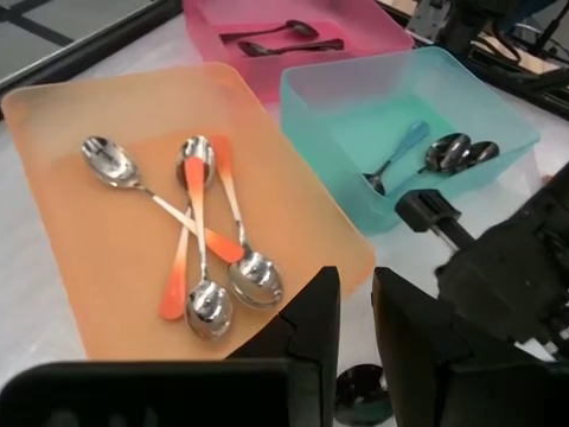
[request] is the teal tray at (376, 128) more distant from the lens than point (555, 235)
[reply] yes
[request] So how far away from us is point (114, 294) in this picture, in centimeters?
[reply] 28.8 centimeters
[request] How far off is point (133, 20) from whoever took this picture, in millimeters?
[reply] 474 millimeters
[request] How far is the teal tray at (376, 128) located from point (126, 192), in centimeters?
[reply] 28.7 centimeters
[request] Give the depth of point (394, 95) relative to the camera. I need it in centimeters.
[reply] 49.7 centimeters
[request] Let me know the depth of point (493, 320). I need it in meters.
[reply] 0.213 meters
